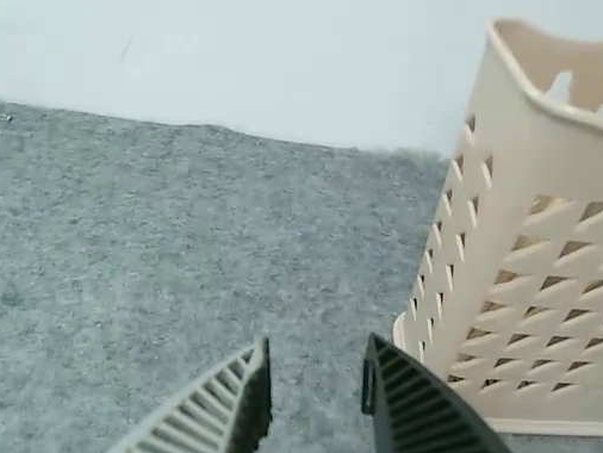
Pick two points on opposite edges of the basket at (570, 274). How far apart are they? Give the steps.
Real size ≈ 16.1 cm
Edges: (552, 36), (552, 434)
Apparent size = 434 − 36 = 398 px
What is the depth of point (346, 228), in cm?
35.0
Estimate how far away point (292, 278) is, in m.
0.308
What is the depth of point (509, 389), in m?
0.237
